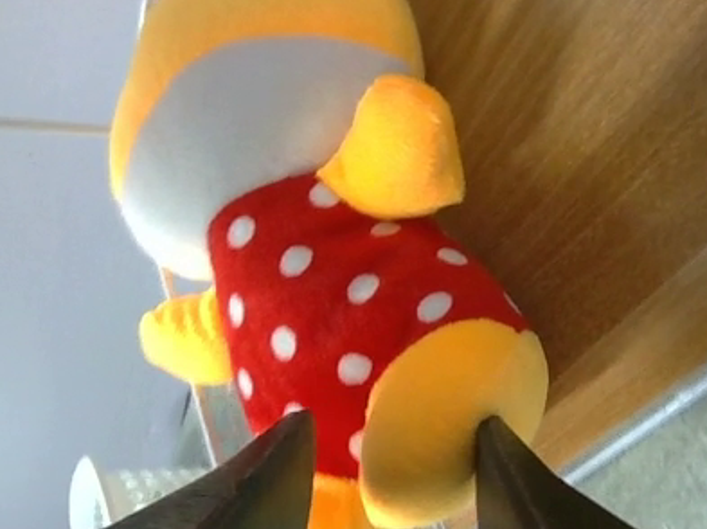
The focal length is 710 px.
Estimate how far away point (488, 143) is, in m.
0.208
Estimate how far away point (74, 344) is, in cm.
46.5
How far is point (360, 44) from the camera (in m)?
0.174
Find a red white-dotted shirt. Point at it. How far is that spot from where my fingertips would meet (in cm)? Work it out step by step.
Where the fingertips would meet: at (391, 433), depth: about 14.9 cm
Red white-dotted shirt: at (328, 290), depth: about 16.3 cm
Forward = object depth - fingertip depth = 16.3 - 14.9 = 1.4 cm
Right of the fingertips: about -1.5 cm
Down from the fingertips: about -3.1 cm
Total distance = sqrt(forward^2 + right^2 + down^2) = sqrt(1.4^2 + (-1.5)^2 + (-3.1)^2) = 3.7 cm
